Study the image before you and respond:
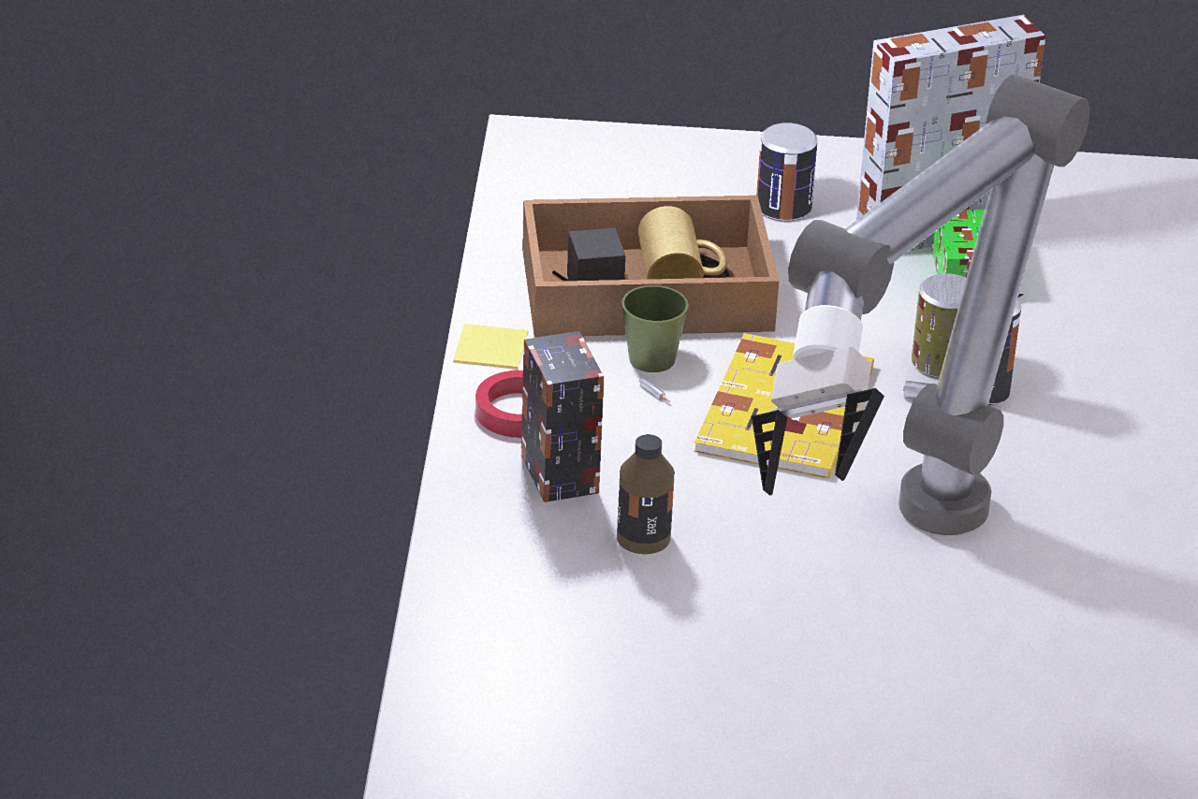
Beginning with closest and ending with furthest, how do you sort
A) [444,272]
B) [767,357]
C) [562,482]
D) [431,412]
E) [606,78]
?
[562,482]
[767,357]
[431,412]
[444,272]
[606,78]

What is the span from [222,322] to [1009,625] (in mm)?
2147

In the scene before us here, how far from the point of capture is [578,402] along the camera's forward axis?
357.5cm

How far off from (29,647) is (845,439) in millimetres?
1742

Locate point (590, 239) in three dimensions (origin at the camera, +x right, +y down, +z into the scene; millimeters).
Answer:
(-11, -200, 3967)

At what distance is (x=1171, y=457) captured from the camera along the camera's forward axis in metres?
3.758

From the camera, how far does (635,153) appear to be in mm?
4281

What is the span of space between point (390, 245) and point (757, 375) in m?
1.782

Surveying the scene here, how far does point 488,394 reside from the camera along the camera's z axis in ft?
12.391

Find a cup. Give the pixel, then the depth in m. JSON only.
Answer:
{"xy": [653, 326], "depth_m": 3.810}

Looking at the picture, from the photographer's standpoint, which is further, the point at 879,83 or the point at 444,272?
the point at 444,272

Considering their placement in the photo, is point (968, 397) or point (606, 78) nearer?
point (968, 397)

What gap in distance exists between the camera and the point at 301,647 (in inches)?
182.28

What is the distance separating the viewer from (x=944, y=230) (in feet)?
13.225

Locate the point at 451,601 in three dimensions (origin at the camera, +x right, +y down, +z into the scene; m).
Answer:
(-0.162, 0.222, 3.492)

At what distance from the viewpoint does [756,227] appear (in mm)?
4006

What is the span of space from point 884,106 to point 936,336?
0.325 metres

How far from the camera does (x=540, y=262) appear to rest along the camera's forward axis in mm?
3917
